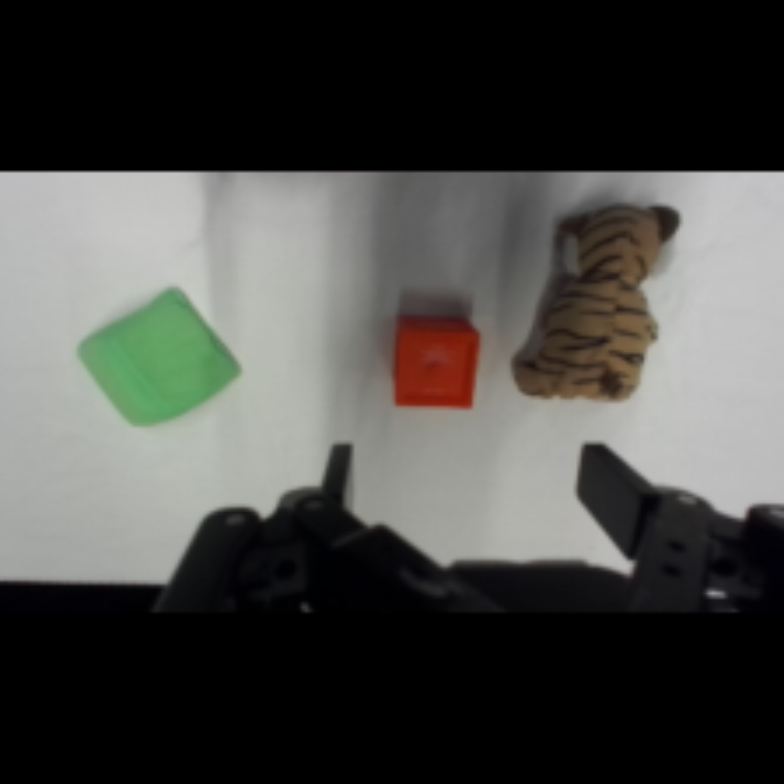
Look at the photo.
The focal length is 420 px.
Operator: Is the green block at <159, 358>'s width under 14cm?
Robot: yes
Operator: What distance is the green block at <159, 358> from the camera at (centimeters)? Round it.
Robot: 31cm
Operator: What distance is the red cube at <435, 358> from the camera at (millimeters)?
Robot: 292mm
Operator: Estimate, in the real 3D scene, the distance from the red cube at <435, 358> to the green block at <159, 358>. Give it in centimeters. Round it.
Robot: 20cm
